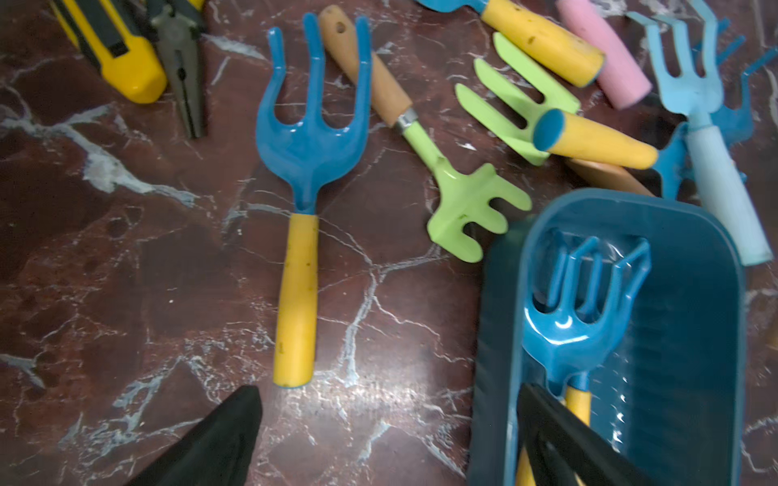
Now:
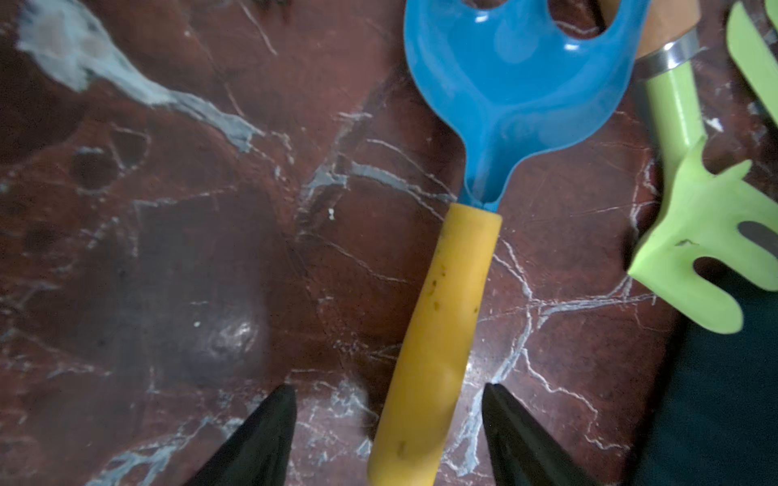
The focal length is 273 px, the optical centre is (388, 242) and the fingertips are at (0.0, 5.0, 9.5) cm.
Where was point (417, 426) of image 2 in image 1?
[286, 333]
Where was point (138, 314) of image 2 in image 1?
[140, 299]
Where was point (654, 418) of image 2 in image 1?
[477, 333]
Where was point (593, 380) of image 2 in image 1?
[430, 313]
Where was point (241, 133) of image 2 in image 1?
[188, 198]
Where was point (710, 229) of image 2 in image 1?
[473, 206]
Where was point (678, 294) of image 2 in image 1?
[455, 246]
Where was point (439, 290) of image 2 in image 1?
[288, 257]
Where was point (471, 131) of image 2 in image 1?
[294, 178]
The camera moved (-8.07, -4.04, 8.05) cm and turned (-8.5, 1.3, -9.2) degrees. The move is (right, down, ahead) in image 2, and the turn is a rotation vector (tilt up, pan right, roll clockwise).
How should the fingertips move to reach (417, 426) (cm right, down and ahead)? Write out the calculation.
Match in image 1: (286, 333)
Lens distortion: small
Corrected for the turn = (286, 333) rotated by (8.5, -1.3, 9.2) degrees = (273, 273)
Disparity in y = 273 - 426 = -153 px
Pixels from centre = 273 - 242 = 31 px
Depth = (focal length * move down - pixels from centre * move ahead) / disparity = (273 * (-4.04) - 31 * 8.05) / (-153) = (-1102.92 - 249.55) / (-153) = -1352.47 / (-153) = 8.8 cm
Right of the camera ≈ 0.9 cm
Down from the camera ≈ 5.6 cm
Offset = (right, down, depth) - fingertips = (0.9, 5.6, 8.8) - (0.0, 5.0, 9.5) = (0.9, 0.6, -0.7) cm
Between the fingers? yes
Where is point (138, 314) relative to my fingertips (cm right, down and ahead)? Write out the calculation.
Match in image 1: (140, 299)
Lens distortion: small
Corrected for the turn = (140, 299) rotated by (8.5, -1.3, 9.2) degrees = (128, 218)
Disparity in y = 218 - 314 = -96 px
Pixels from centre = 218 - 242 = -24 px
Depth = (focal length * move down - pixels from centre * move ahead) / disparity = (273 * (-4.04) - (-24) * 8.05) / (-96) = (-1102.92 - (-193.2)) / (-96) = -909.72 / (-96) = 9.5 cm
Right of the camera = (x - centre x) * depth / focal length = (138 - 388) * 9.5 / 273 = -8.7 cm
Down from the camera = (y - centre y) * depth / focal length = (314 - 242) * 9.5 / 273 = 2.5 cm
Offset = (right, down, depth) - fingertips = (-8.7, 2.5, 9.5) - (0.0, 5.0, 9.5) = (-8.7, -2.5, 0.0) cm
Between the fingers? no
